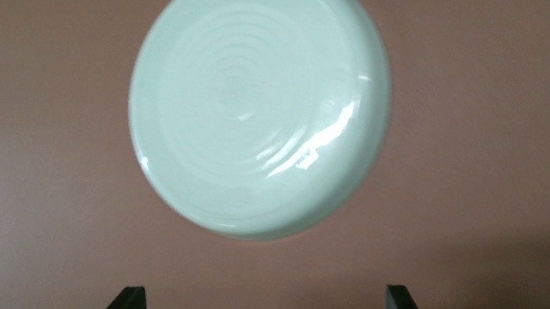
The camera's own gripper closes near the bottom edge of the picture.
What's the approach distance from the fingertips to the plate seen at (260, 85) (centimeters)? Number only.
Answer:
6.9
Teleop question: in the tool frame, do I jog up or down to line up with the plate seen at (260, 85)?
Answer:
up
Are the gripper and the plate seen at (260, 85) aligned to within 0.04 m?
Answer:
no
